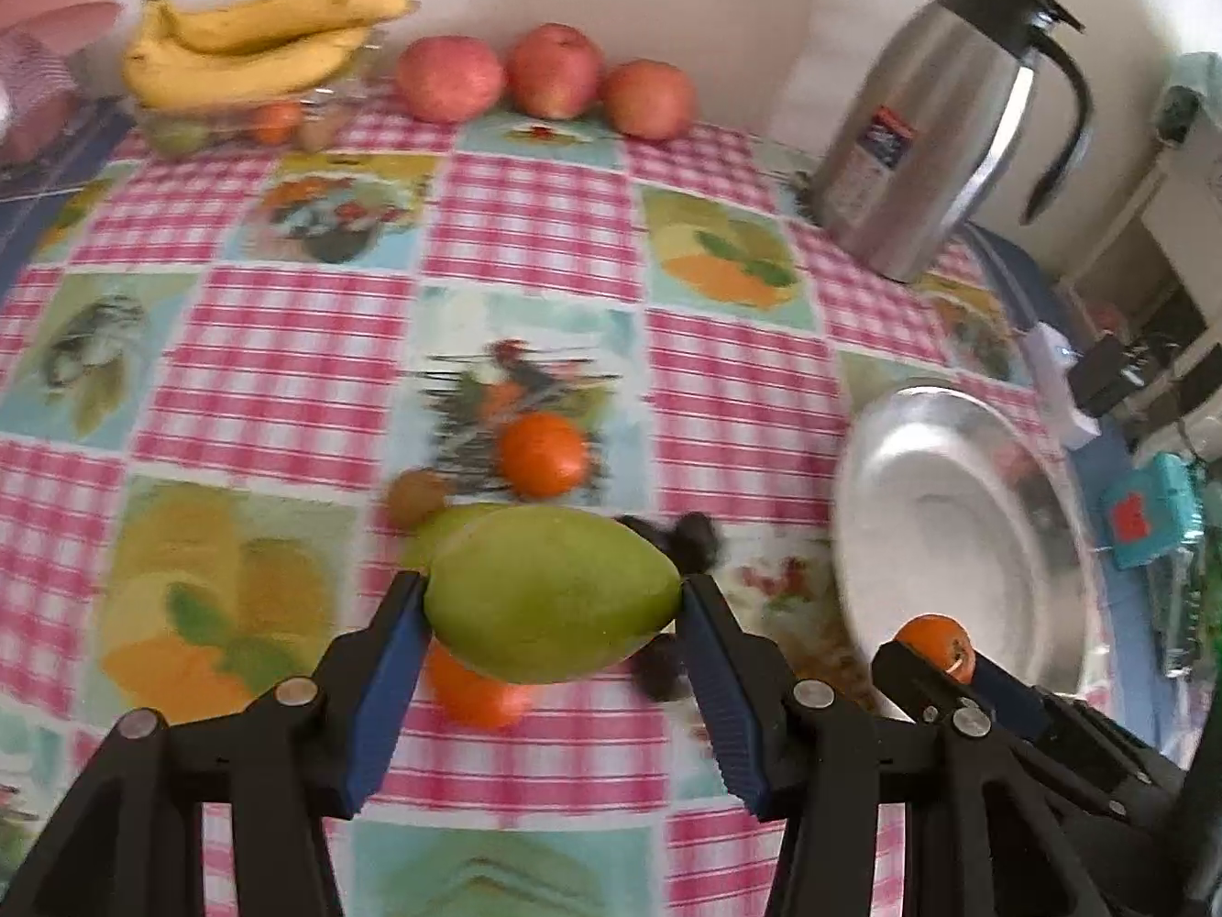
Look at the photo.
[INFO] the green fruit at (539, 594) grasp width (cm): 4
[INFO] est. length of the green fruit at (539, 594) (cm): 5
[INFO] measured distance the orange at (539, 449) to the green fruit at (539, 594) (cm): 12
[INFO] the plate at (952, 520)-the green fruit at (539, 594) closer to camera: green fruit
